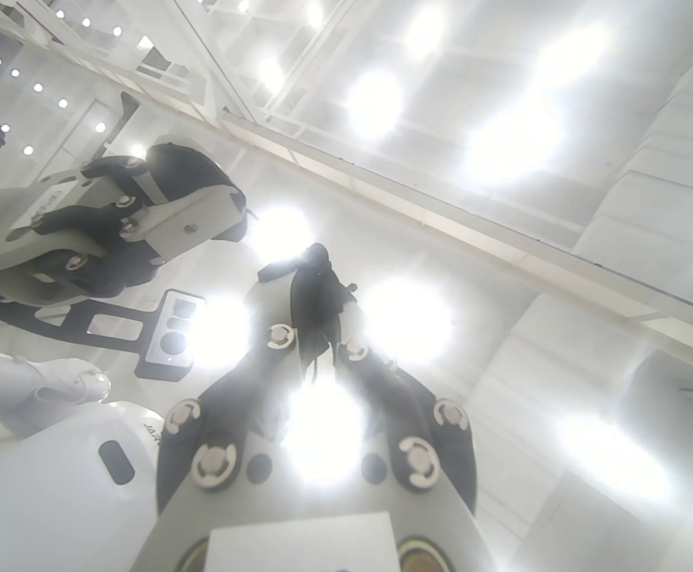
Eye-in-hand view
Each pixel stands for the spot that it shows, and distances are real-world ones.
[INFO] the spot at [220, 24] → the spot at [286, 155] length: 3.14 metres
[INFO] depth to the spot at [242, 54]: 3.78 metres
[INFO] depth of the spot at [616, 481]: 1.67 metres
